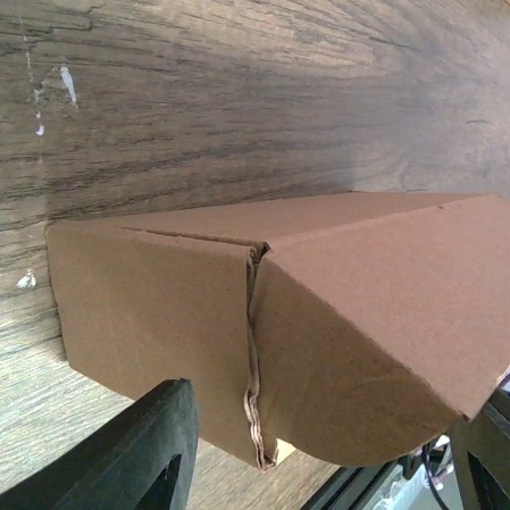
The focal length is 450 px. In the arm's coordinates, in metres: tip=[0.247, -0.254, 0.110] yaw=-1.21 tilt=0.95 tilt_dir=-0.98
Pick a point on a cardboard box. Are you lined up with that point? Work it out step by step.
Cardboard box: at (342, 325)
Where the gripper would land, going straight down: (323, 403)
Offset right in the picture ≈ -0.004 m
Offset up in the picture ≈ 0.022 m
Picture right, in the arm's axes = (cos(yaw), sin(yaw)) = (cos(-1.21), sin(-1.21)) = (0.353, -0.936)
Picture up, in the arm's axes = (-sin(yaw), cos(yaw)) = (0.936, 0.353)
Move = offset right * picture right + offset up * picture up = -0.004 * (0.353, -0.936) + 0.022 * (0.936, 0.353) = (0.019, 0.012) m
New position = tip + move = (0.247, -0.254) + (0.019, 0.012) = (0.266, -0.242) m
Distance to move = sqrt(0.019^2 + 0.012^2) = 0.022 m
Lined up (within 0.02 m)? 0.022 >= 0.02, so no
